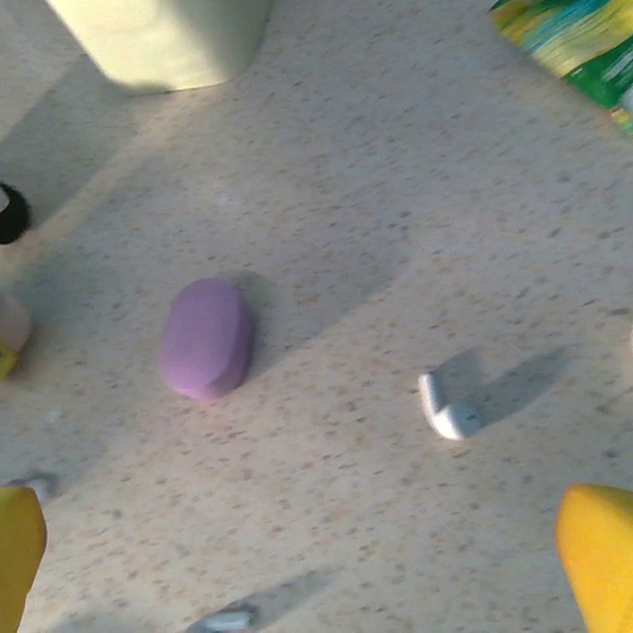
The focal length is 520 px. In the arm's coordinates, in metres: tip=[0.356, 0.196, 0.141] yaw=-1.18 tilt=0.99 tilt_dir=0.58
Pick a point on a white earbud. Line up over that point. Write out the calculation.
White earbud: at (454, 421)
Going straight down, the gripper lands at: (390, 560)
Error right in the picture: about 0.031 m
Error up in the picture: about 0.050 m
Picture right, in the arm's axes = (cos(yaw), sin(yaw)) = (cos(-1.18), sin(-1.18)) = (0.381, -0.925)
Picture up, in the arm's axes = (-sin(yaw), cos(yaw)) = (0.925, 0.381)
Move = error right * picture right + error up * picture up = 0.031 * (0.381, -0.925) + 0.050 * (0.925, 0.381) = (0.058, -0.010) m
New position = tip + move = (0.356, 0.196) + (0.058, -0.010) = (0.414, 0.186) m
Length of the move = sqrt(0.058^2 + (-0.010)^2) = 0.059 m
Lined up to begin with (within 0.02 m)? 0.059 >= 0.02, so no
